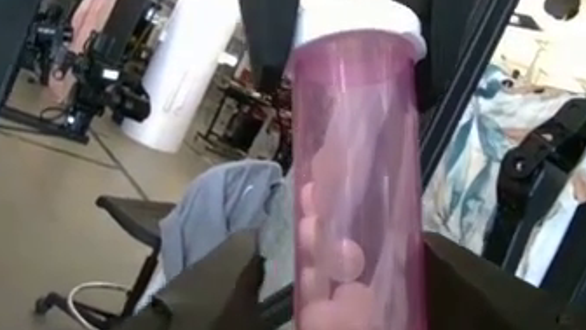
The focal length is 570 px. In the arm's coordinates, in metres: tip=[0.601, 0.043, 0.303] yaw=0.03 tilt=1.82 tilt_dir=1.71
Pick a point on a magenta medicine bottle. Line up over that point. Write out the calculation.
Magenta medicine bottle: pixel (358, 42)
Going straight down, the gripper lands at: (347, 258)
Offset right in the picture ≈ -0.014 m
Offset up in the picture ≈ 0.000 m
Picture right, in the arm's axes = (cos(yaw), sin(yaw)) = (cos(0.03), sin(0.03)) = (1.000, 0.030)
Picture up, in the arm's axes = (-sin(yaw), cos(yaw)) = (-0.030, 1.000)
Move = offset right · picture right + offset up · picture up = -0.014 · (1.000, 0.030) + 0.000 · (-0.030, 1.000) = (-0.014, 0.000) m
New position = tip + move = (0.601, 0.043) + (-0.014, 0.000) = (0.587, 0.043) m
Distance to move = √((-0.014)² + 0.000²) = 0.014 m
Lined up before moving (within 0.02 m)? 0.014 < 0.02, so yes
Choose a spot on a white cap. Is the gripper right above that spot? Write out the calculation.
White cap: pixel (332, 13)
Going straight down, the gripper lands at: (347, 258)
Offset right in the picture ≈ -0.021 m
Offset up in the picture ≈ 0.003 m
Picture right, in the arm's axes = (cos(yaw), sin(yaw)) = (cos(0.03), sin(0.03)) = (1.000, 0.030)
Picture up, in the arm's axes = (-sin(yaw), cos(yaw)) = (-0.030, 1.000)
Move = offset right · picture right + offset up · picture up = -0.021 · (1.000, 0.030) + 0.003 · (-0.030, 1.000) = (-0.021, 0.002) m
New position = tip + move = (0.601, 0.043) + (-0.021, 0.002) = (0.580, 0.045) m
Distance to move = √((-0.021)² + 0.002²) = 0.021 m
Lined up (within 0.02 m)? 0.021 ≥ 0.02, so no
